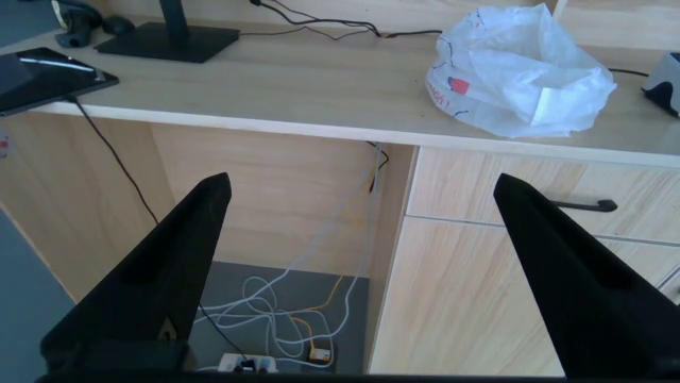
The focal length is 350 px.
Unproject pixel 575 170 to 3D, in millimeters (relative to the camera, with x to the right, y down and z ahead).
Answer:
(328, -35, 476)

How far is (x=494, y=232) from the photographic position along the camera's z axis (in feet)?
1.83

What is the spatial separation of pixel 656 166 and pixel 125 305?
1.949ft

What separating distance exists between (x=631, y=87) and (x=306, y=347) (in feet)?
3.56

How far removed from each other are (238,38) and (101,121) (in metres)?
0.42

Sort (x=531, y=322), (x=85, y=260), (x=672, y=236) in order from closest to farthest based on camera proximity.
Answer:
1. (x=672, y=236)
2. (x=531, y=322)
3. (x=85, y=260)

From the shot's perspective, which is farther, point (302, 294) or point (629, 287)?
point (302, 294)

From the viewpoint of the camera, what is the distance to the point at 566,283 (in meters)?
0.09

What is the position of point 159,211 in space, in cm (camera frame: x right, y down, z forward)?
(-57.7, 4.9, 115.0)

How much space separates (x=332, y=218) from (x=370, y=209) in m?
0.14

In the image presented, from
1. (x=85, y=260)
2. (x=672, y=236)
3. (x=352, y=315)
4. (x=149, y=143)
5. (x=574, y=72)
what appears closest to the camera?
(x=574, y=72)

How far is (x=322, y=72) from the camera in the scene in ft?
2.01

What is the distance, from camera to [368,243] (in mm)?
1243

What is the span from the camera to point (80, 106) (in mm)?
489

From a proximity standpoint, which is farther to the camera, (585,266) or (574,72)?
(574,72)

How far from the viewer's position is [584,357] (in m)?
0.08

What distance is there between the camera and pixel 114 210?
3.126 ft

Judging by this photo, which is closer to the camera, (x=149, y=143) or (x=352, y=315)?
(x=149, y=143)

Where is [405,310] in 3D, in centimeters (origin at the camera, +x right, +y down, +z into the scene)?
(14.1, 23.3, 71.6)

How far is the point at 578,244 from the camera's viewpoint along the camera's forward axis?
0.09 meters

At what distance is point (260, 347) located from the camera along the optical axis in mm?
1164

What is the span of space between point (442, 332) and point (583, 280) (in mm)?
736

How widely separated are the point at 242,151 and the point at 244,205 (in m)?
0.22
